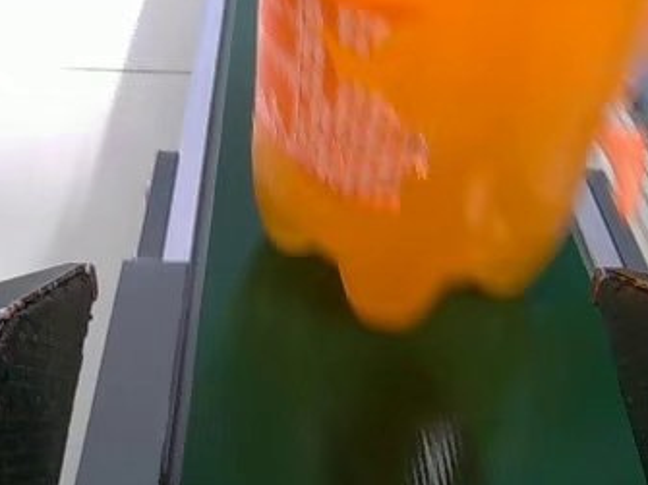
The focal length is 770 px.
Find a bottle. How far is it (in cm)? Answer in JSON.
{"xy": [471, 31], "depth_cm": 10.3}
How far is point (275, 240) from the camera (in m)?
0.160
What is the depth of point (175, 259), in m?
0.162
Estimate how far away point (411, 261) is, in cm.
13.6
